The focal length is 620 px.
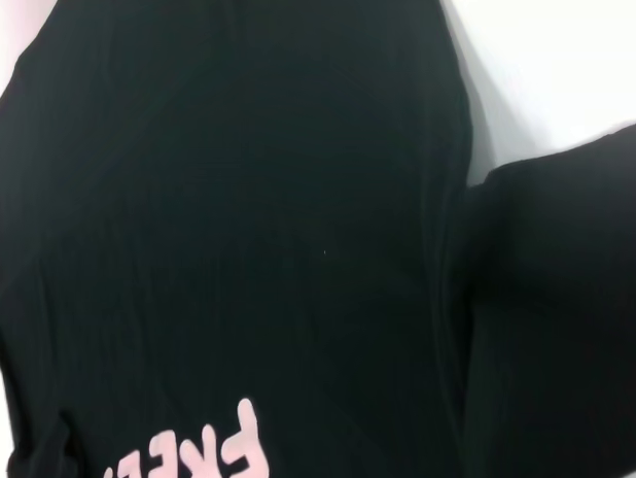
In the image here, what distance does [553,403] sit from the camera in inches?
8.68

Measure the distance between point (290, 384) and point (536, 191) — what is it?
0.509 ft

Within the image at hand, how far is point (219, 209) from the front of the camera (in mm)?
384

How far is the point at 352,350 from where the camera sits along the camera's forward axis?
0.290 metres

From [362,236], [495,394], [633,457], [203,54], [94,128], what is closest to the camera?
[633,457]

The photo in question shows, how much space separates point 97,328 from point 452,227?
1.039 feet

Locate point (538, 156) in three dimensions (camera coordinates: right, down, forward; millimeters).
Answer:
(85, -32, 240)

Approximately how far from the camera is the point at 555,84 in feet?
0.787

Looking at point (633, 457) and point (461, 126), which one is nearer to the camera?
point (633, 457)

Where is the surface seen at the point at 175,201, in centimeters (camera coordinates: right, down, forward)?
(-9.6, -2.5, 42.2)

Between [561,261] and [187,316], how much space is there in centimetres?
24.1

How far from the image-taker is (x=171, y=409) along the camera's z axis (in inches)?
15.32

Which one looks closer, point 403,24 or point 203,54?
point 403,24

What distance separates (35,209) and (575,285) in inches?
20.30

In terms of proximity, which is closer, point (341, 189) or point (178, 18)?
point (341, 189)

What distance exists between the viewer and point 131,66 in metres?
0.496

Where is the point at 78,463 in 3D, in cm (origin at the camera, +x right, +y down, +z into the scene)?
(-17.2, 16.2, 45.6)

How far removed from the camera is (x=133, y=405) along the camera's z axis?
0.422m

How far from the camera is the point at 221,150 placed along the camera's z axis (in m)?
0.391

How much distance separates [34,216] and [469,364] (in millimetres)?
480

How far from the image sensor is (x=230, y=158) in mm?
384

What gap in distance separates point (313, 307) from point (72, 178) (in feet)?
1.060

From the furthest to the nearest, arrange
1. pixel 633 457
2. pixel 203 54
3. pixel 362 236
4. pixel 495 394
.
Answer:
pixel 203 54 > pixel 362 236 > pixel 495 394 > pixel 633 457
